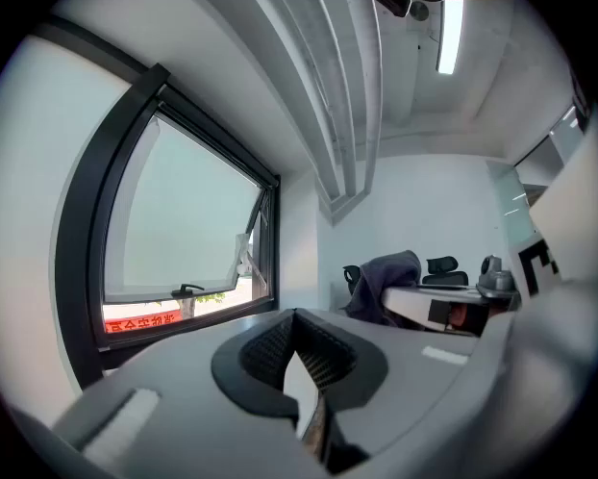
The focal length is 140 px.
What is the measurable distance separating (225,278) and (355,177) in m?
1.558

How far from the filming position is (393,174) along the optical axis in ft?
5.650

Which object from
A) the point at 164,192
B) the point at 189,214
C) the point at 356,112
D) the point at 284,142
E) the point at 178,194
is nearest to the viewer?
the point at 164,192

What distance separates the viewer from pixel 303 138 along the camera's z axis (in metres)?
0.762

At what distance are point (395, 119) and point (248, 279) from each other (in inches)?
127.50

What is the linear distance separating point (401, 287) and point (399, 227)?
6.158ft

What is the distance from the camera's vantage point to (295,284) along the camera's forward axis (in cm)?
86.2

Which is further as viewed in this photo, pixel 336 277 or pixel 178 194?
pixel 336 277

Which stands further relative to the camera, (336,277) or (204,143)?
(336,277)

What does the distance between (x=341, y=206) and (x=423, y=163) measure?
4.551 ft

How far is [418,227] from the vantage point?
150.7 cm

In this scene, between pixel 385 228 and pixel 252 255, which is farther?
pixel 385 228

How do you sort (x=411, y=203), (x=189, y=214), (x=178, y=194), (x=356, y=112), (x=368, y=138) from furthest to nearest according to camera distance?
(x=356, y=112) > (x=411, y=203) > (x=368, y=138) > (x=189, y=214) > (x=178, y=194)

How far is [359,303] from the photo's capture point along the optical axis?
0.479 feet

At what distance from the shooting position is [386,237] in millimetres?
1650

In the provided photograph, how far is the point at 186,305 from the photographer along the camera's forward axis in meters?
0.657

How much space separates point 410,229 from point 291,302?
5.457 feet

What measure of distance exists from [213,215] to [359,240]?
5.356 feet

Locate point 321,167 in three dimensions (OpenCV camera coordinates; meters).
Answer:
(0.215, -0.679, 1.284)

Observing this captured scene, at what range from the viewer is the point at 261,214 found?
100.6 centimetres

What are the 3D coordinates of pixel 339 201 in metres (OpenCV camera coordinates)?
(0.573, -0.534, 1.963)

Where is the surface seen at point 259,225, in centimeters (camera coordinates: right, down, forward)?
(-29.1, -10.2, 103.4)

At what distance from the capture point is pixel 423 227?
148.4 cm
